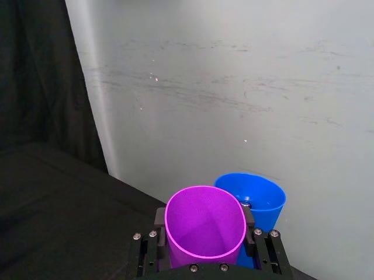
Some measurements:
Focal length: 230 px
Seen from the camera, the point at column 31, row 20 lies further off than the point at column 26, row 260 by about 0.360 meters.
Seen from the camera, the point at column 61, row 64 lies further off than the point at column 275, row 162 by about 0.189 meters.
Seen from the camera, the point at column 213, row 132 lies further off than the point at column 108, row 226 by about 0.286 meters.
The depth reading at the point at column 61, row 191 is 0.499 meters.
